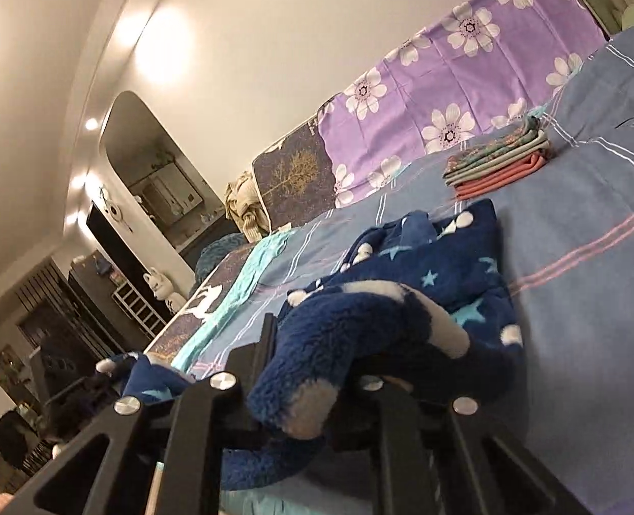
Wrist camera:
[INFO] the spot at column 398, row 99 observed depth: 1.183 metres
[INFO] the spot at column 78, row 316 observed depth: 3.965 metres
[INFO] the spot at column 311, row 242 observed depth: 1.101 metres
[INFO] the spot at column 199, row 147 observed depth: 2.057 metres
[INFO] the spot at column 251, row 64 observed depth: 1.538 metres
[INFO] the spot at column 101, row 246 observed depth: 3.697 metres
